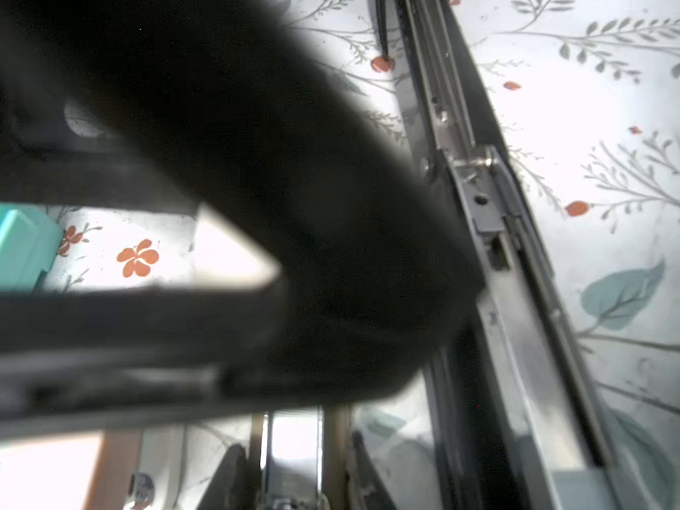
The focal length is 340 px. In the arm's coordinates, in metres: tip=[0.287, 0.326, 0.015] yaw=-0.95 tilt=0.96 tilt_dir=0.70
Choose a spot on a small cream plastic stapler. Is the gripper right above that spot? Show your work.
Small cream plastic stapler: pixel (291, 477)
Going straight down, the gripper lands at: (293, 462)
Offset right in the picture ≈ 0.002 m
Offset up in the picture ≈ -0.003 m
Picture right, in the arm's axes = (cos(yaw), sin(yaw)) = (cos(-0.95), sin(-0.95)) = (0.582, -0.813)
Picture up, in the arm's axes = (-sin(yaw), cos(yaw)) = (0.813, 0.582)
Move = offset right × picture right + offset up × picture up = 0.002 × (0.582, -0.813) + (-0.003) × (0.813, 0.582) = (-0.001, -0.003) m
New position = tip + move = (0.287, 0.326) + (-0.001, -0.003) = (0.286, 0.323) m
Distance to move = √((-0.001)² + (-0.003)²) = 0.003 m
Lined up (within 0.02 m)? 0.003 < 0.02, so yes
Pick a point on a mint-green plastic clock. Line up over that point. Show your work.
Mint-green plastic clock: pixel (5, 248)
Going straight down, the gripper lands at: (293, 462)
Offset right in the picture ≈ -0.097 m
Offset up in the picture ≈ 0.062 m
Picture right, in the arm's axes = (cos(yaw), sin(yaw)) = (cos(-0.95), sin(-0.95)) = (0.582, -0.813)
Picture up, in the arm's axes = (-sin(yaw), cos(yaw)) = (0.813, 0.582)
Move = offset right × picture right + offset up × picture up = -0.097 × (0.582, -0.813) + 0.062 × (0.813, 0.582) = (-0.006, 0.115) m
New position = tip + move = (0.287, 0.326) + (-0.006, 0.115) = (0.281, 0.441) m
Distance to move = √((-0.006)² + 0.115²) = 0.115 m
Lined up to begin with (within 0.02 m)? 0.115 ≥ 0.02, so no
